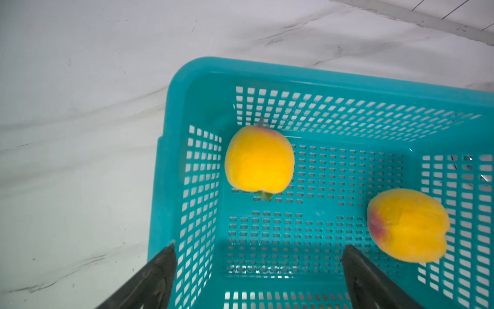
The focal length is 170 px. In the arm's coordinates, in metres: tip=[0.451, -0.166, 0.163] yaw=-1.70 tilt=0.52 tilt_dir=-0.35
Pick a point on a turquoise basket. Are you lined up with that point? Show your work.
Turquoise basket: at (376, 134)
Going straight down, the gripper lands at: (240, 199)
Gap right in the image ≈ 0.179 m
Gap up in the image ≈ 0.081 m
Image right, in the arm's axes = (cos(yaw), sin(yaw)) = (cos(-1.70), sin(-1.70)) = (-0.129, -0.992)
Image up, in the arm's axes = (-sin(yaw), cos(yaw)) = (0.992, -0.129)
Move = gap right × image right + gap up × image up = 0.179 × (-0.129, -0.992) + 0.081 × (0.992, -0.129) = (0.057, -0.188) m
Target = tip + move = (0.451, -0.166) + (0.057, -0.188) = (0.508, -0.354) m
Distance to move = √(0.057² + (-0.188)²) = 0.196 m
Lined up (within 0.02 m)? 0.196 ≥ 0.02, so no
